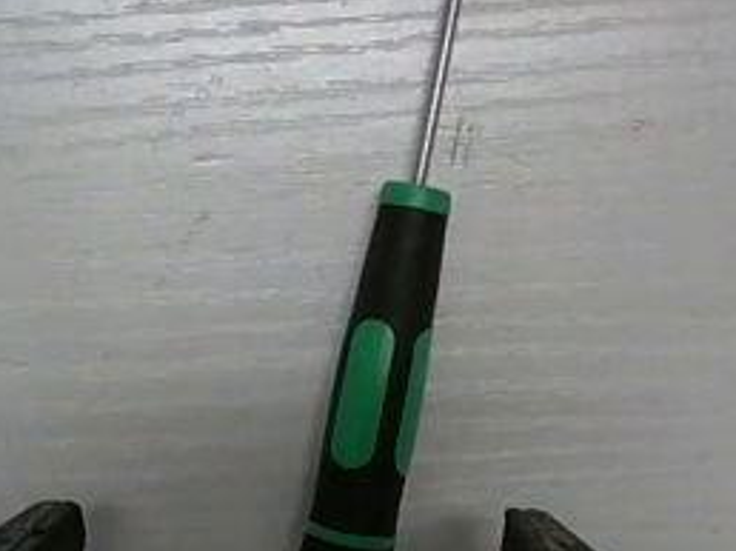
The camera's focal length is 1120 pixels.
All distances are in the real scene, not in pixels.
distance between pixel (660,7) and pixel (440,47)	3.2 cm
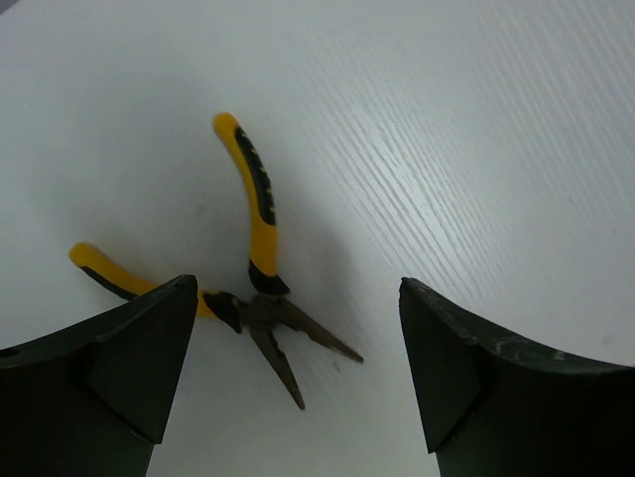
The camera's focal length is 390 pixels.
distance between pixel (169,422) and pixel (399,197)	18.5 cm
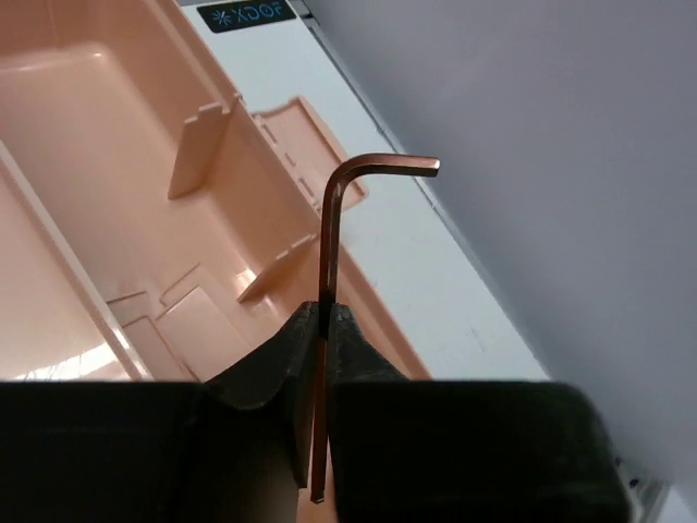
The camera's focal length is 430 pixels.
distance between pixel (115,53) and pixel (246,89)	11.7 cm
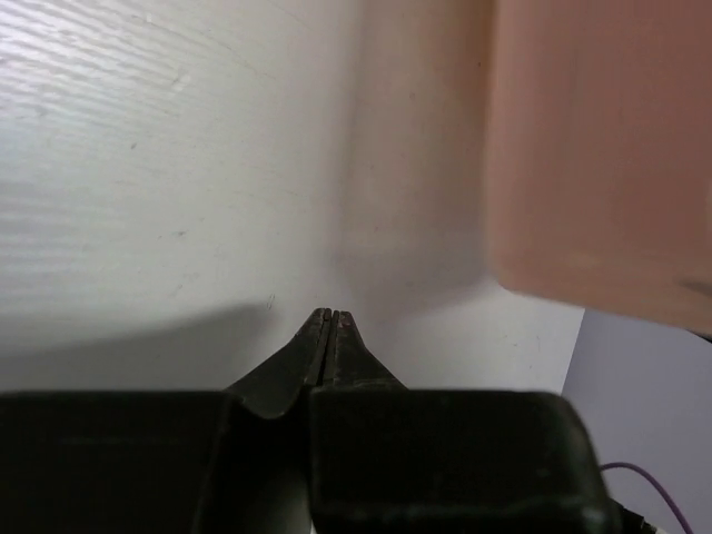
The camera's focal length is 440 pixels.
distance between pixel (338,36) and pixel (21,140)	11.7 cm
